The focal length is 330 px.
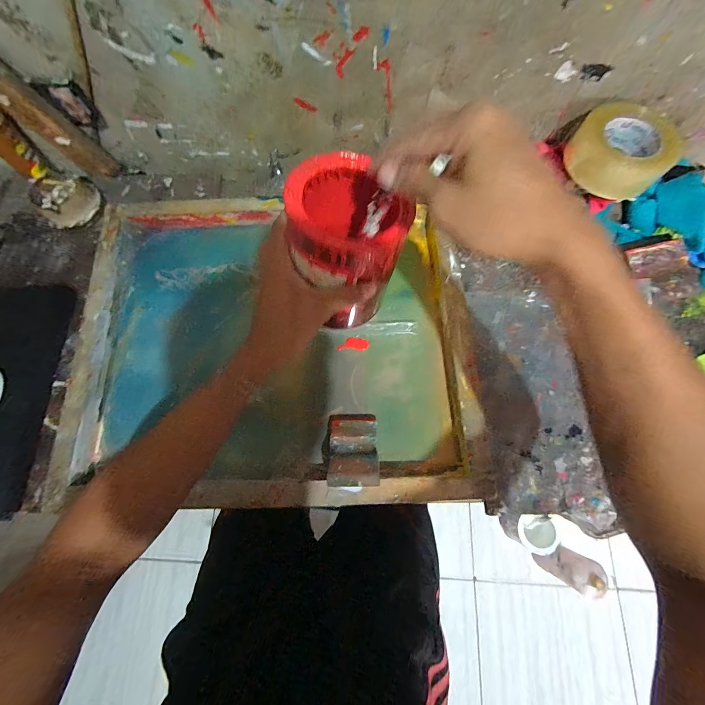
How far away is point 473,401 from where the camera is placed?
42.0cm

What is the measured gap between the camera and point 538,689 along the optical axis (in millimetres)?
847

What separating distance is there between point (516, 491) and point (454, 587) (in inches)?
29.01

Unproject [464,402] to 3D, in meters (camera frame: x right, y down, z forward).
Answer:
(0.144, 0.065, 0.420)

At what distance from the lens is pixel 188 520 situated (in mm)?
1037

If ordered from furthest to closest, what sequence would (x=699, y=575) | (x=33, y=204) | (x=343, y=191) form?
(x=33, y=204), (x=343, y=191), (x=699, y=575)

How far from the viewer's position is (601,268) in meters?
0.171

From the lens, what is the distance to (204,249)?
21.02 inches

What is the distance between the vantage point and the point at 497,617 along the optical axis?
3.009 feet

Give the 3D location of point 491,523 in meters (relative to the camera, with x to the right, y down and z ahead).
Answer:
(0.418, 0.514, 0.976)

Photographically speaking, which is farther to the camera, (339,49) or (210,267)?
(210,267)

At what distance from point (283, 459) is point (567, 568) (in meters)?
0.788

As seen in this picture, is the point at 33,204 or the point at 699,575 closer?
the point at 699,575

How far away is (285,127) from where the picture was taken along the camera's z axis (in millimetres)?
541

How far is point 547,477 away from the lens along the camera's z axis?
426 millimetres

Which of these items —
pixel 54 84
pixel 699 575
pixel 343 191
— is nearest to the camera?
pixel 699 575

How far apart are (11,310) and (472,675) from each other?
1.322 metres

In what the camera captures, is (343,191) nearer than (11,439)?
Yes

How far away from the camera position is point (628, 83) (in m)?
0.455

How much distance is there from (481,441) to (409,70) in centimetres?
51.2

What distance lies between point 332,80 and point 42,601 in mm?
649

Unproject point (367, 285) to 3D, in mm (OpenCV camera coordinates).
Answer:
(14, -61, 297)

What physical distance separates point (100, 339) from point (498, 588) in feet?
3.756
